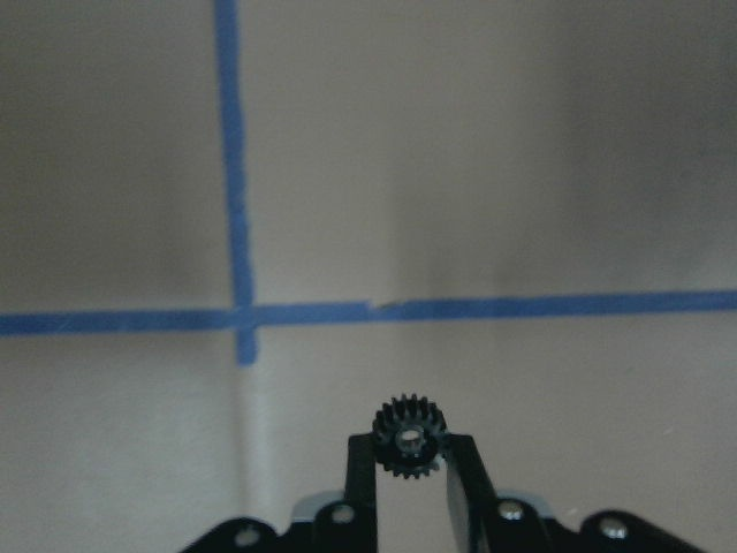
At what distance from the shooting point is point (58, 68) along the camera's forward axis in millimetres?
221

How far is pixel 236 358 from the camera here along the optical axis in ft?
0.772

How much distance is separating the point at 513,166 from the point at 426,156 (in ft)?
0.126

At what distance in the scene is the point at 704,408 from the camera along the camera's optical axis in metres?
0.250

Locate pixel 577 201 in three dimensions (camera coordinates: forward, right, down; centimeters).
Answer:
(23.8, 9.2, -3.4)

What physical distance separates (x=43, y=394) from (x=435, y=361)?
17.2 centimetres

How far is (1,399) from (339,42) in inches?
8.33

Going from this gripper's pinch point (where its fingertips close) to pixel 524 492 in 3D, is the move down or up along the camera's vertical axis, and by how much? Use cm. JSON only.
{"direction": "down", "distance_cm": 4.3}

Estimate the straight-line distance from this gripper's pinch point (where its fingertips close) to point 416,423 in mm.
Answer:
23

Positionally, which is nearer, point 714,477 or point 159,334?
point 159,334

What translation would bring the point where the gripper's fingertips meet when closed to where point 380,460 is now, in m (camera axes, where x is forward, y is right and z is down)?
(-0.016, -0.009, -0.008)

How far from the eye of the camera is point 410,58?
9.02 inches

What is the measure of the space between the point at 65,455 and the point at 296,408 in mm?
103

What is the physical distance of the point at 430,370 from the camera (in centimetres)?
24.1

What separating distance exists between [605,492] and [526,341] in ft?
0.270

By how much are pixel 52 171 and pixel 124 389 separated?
9.8 cm

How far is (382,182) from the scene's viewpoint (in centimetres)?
23.3

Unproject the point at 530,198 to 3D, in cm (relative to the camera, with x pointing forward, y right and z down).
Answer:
(23.7, 7.0, -3.4)

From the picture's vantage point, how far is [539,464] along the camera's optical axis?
24.7cm

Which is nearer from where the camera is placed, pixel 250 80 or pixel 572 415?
pixel 250 80

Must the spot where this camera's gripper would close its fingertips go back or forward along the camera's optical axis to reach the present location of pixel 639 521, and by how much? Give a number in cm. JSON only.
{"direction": "back", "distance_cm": 5.4}

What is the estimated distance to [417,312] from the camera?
0.782ft

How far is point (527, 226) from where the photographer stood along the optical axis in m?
0.238

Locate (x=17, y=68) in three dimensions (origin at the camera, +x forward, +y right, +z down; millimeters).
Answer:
(220, -146, -86)

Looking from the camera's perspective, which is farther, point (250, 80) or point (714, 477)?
point (714, 477)
